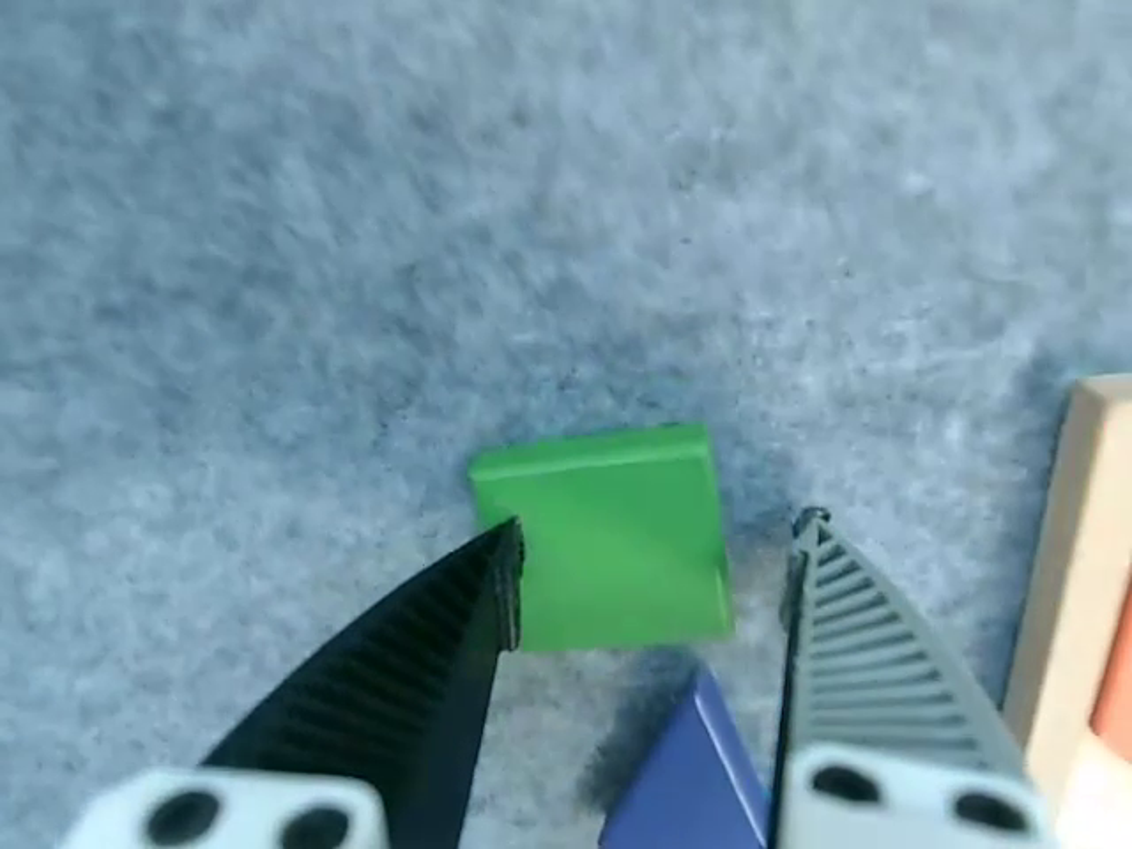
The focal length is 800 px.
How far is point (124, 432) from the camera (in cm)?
11.4
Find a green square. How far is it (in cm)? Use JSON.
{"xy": [612, 538], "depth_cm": 11.3}
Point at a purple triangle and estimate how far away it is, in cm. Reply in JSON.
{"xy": [696, 793], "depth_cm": 13.5}
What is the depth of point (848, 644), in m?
0.095
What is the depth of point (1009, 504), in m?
0.118
